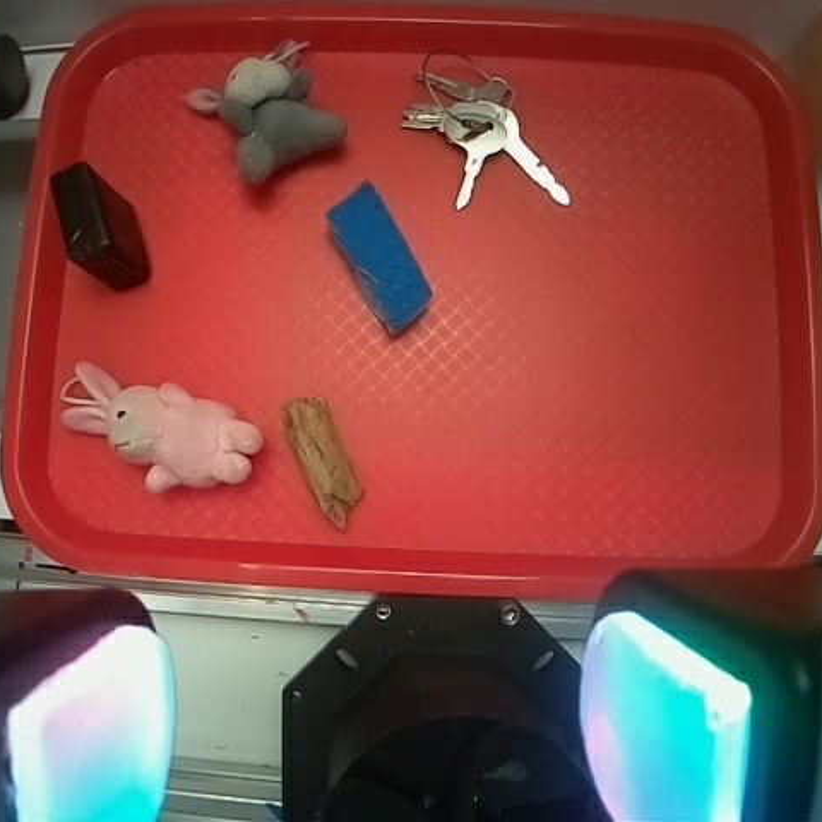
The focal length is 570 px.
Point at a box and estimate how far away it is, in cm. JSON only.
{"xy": [100, 226], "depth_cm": 25.6}
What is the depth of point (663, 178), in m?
0.29
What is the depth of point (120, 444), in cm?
25.4
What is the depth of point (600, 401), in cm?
28.4
